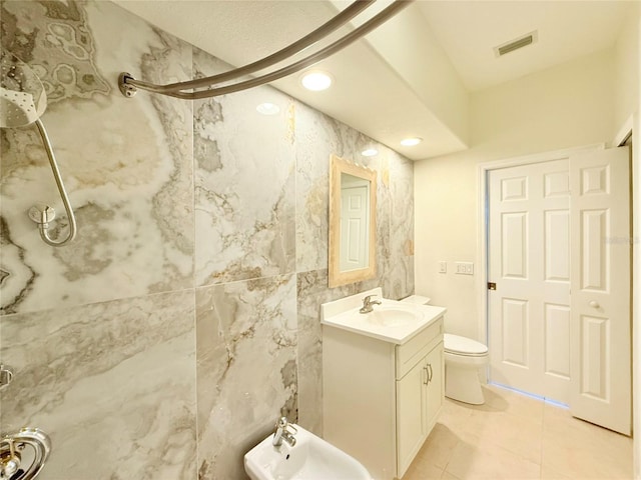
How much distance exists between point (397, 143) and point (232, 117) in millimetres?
1527

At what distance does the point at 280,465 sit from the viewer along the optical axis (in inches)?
47.9

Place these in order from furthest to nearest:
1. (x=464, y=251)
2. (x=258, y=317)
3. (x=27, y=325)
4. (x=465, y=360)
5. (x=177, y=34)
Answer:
1. (x=464, y=251)
2. (x=465, y=360)
3. (x=258, y=317)
4. (x=177, y=34)
5. (x=27, y=325)

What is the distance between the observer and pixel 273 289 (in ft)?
4.62

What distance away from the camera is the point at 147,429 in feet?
3.19

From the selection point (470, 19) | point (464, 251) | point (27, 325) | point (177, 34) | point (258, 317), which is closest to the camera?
point (27, 325)

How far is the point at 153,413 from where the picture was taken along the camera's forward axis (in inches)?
38.8

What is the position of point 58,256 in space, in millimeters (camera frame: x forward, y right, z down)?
(799, -786, 50)

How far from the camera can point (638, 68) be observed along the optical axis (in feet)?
4.54

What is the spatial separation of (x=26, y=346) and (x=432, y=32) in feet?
8.45

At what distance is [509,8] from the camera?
1635 millimetres

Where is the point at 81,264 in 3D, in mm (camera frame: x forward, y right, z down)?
(838, -751, 77)

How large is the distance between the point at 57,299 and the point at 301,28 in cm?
123

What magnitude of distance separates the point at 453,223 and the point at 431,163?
66cm

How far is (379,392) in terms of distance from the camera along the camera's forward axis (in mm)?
1462

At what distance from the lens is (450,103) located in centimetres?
206

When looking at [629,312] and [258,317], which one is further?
[629,312]

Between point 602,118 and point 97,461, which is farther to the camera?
point 602,118

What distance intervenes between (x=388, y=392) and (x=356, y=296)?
67 centimetres

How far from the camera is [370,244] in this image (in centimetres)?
209

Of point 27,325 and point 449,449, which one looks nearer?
point 27,325

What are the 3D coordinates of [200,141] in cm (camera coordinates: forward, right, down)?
(112, -50, -41)

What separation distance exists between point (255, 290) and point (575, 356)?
2.44 m
